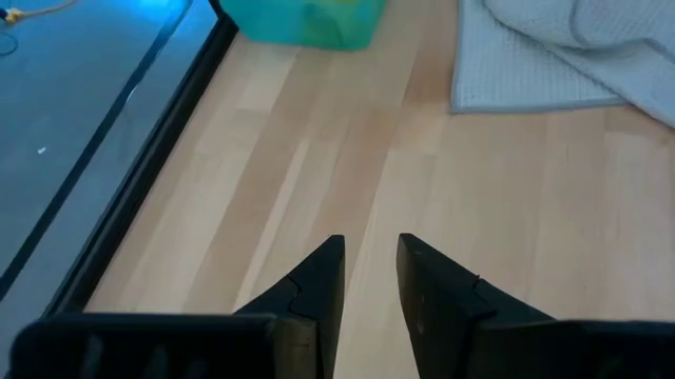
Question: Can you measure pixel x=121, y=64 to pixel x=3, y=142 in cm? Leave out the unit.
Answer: 66.8

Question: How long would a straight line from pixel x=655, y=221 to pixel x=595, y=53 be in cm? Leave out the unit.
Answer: 16.8

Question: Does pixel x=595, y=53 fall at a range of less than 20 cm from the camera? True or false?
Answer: false

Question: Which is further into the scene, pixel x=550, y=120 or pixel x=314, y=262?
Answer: pixel x=550, y=120

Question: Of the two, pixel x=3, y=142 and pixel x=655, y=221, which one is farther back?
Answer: pixel x=3, y=142

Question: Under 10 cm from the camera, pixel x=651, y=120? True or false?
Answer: false

